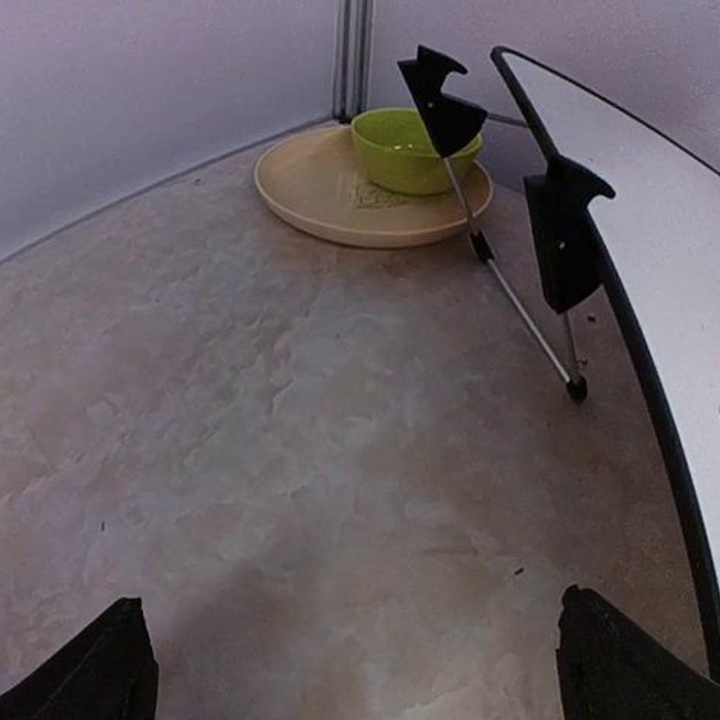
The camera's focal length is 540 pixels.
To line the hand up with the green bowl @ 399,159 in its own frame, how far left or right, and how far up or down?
right by 4.0 centimetres, up by 5.4 centimetres
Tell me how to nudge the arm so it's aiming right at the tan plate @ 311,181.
left by 3.2 centimetres, up by 2.9 centimetres
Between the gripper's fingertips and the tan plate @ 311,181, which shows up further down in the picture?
the gripper's fingertips
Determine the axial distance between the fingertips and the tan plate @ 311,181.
41.3 centimetres
